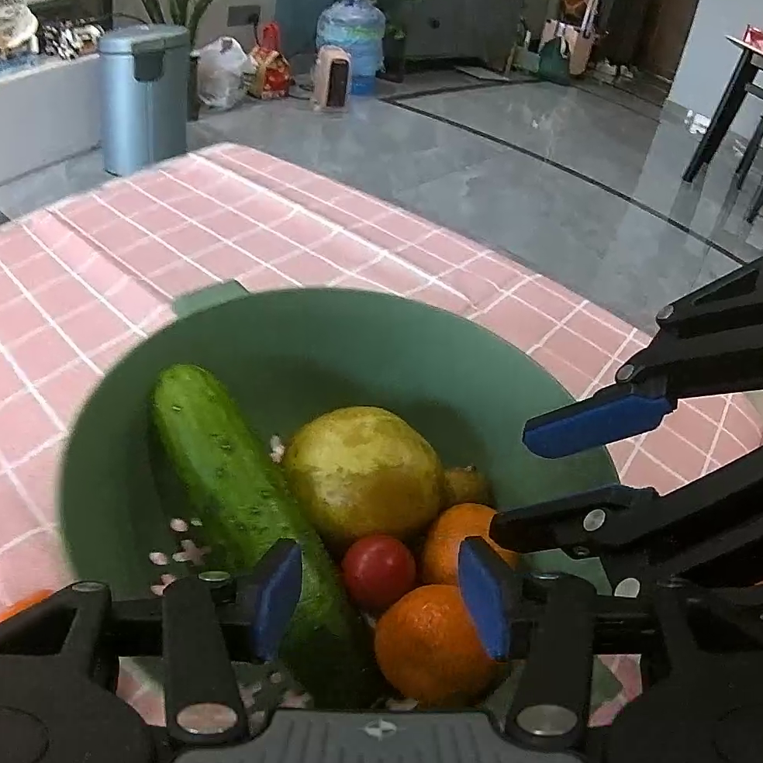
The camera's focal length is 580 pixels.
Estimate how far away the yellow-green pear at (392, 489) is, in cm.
23.4
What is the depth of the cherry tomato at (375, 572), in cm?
21.9
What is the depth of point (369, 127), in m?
1.834
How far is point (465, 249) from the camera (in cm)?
47.2
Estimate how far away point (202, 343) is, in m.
0.236
